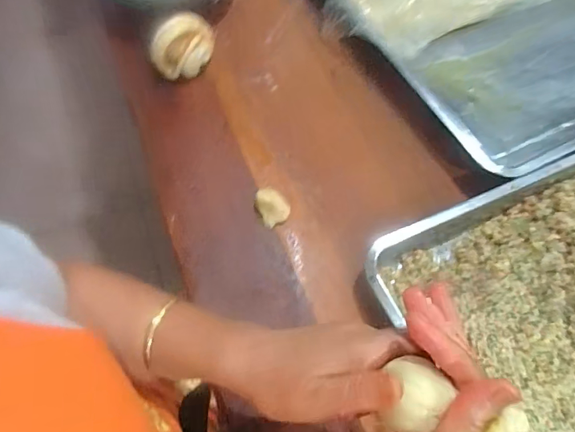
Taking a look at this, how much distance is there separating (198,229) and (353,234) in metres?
0.189

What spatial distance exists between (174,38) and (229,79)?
0.313 ft

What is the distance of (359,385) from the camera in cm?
26.2

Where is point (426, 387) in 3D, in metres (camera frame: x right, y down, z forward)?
(0.081, 0.100, 0.265)

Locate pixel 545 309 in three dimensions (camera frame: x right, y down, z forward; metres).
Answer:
(0.268, 0.097, 0.476)

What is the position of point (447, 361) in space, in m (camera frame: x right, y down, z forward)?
(0.092, 0.084, 0.262)

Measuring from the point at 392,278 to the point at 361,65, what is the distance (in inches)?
11.93

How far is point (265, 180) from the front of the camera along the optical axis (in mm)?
575

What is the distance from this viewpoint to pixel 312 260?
20.87 inches

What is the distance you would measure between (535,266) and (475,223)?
0.258 feet

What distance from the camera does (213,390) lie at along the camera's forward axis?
462 millimetres

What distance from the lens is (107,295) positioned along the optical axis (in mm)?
352

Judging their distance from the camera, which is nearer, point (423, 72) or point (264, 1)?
point (423, 72)

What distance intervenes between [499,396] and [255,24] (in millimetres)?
633

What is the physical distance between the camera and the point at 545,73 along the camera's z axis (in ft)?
2.157

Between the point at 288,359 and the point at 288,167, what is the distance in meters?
0.328

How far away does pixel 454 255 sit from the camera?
51.4cm

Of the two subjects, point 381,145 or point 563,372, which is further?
point 381,145

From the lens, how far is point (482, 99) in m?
0.636

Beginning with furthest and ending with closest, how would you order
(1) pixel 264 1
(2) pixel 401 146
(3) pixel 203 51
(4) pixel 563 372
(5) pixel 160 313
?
(1) pixel 264 1, (3) pixel 203 51, (2) pixel 401 146, (4) pixel 563 372, (5) pixel 160 313

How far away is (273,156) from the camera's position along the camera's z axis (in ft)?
1.941

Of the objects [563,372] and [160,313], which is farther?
[563,372]

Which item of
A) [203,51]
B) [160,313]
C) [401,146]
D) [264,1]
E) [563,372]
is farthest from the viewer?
[264,1]
